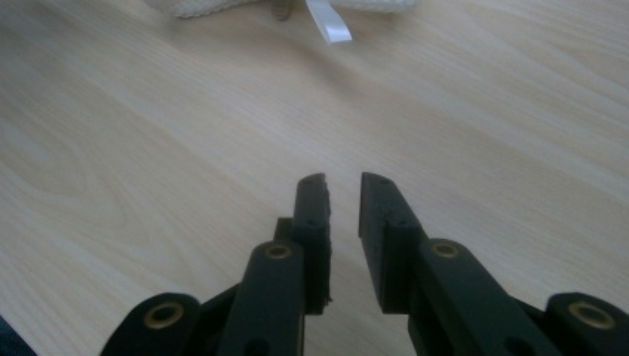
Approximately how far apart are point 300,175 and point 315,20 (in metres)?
0.085

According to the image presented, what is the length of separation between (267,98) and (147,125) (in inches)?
2.59

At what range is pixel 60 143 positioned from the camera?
172 mm

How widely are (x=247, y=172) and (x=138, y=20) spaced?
0.123m

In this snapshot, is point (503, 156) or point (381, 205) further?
point (503, 156)

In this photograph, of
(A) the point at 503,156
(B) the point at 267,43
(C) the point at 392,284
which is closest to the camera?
(C) the point at 392,284

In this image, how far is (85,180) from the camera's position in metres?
0.164

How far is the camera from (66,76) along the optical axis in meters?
0.185

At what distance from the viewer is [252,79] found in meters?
0.170

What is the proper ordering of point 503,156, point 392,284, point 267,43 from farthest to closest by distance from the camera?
point 267,43, point 503,156, point 392,284

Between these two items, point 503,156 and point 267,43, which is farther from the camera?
point 267,43

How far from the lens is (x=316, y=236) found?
7.6cm

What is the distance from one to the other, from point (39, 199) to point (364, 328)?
17.2 centimetres

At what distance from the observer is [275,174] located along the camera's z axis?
0.504ft

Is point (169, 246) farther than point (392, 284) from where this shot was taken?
Yes

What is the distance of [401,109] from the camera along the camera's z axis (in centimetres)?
15.4

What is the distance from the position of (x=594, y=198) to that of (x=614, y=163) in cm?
1.9

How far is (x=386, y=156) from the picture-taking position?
0.148 m

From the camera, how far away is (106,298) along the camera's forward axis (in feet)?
0.476

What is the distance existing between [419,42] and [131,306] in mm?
187

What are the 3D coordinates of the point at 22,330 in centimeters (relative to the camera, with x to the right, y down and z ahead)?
(-13.1, 6.8, 14.5)

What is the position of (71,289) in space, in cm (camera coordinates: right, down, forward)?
(-11.2, 5.2, 14.8)

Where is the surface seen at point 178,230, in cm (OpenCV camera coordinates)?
(-6.3, 2.4, 15.1)
